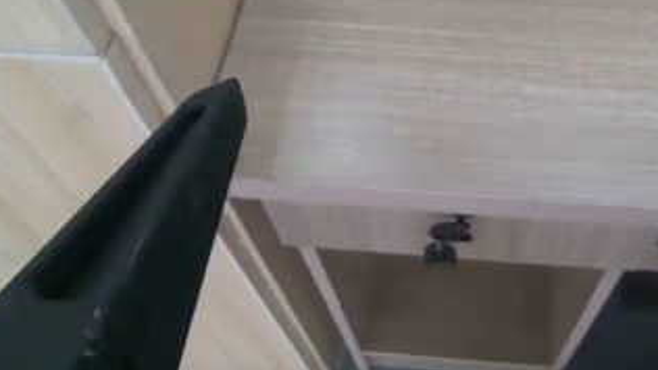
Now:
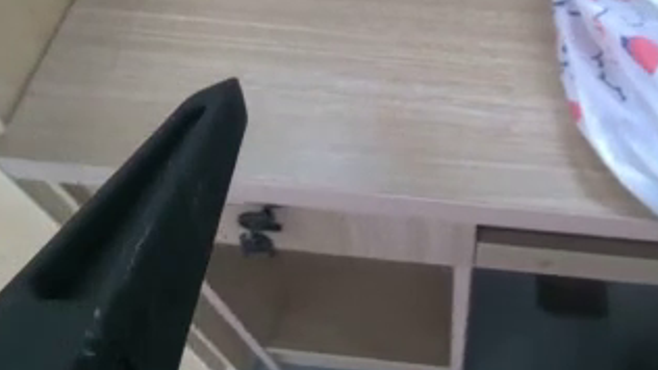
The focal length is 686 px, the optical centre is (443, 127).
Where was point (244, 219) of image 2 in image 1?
[437, 230]
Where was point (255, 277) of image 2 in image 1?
[360, 282]
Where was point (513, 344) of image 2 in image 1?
[600, 339]
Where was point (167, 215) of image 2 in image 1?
on the gripper
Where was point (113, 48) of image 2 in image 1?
[291, 60]
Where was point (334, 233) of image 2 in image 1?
[509, 240]
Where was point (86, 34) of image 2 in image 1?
[260, 45]
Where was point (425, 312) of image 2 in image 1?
[520, 311]
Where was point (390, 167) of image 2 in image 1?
[595, 174]
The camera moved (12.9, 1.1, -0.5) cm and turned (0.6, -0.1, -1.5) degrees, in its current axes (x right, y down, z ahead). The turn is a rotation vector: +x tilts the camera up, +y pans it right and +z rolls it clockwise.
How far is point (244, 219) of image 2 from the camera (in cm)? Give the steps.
Match in image 1: (437, 230)
Lens distortion: small
With the camera's turn undone = (437, 230) rotated by (-0.6, 0.1, 1.5) degrees = (435, 237)
Parallax in x = 435 - 244 = 191 px
Pixels from centre = 435 - 443 = -8 px
Depth = (focal length × move right - pixels from centre × move ahead) / parallax = (686 × 12.9 - (-8) × (-0.5)) / 191 = (8849.4 - 4) / 191 = 8845.4 / 191 = 46.3 cm
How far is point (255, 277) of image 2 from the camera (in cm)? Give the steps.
Match in image 1: (360, 282)
Lens distortion: small
With the camera's turn undone = (360, 282) rotated by (-0.6, 0.1, 1.5) degrees = (357, 287)
Parallax in x = 357 - 255 = 102 px
Pixels from centre = 357 - 443 = -86 px
Depth = (focal length × move right - pixels from centre × move ahead) / parallax = (686 × 12.9 - (-86) × (-0.5)) / 102 = (8849.4 - 43) / 102 = 8806.4 / 102 = 86.3 cm
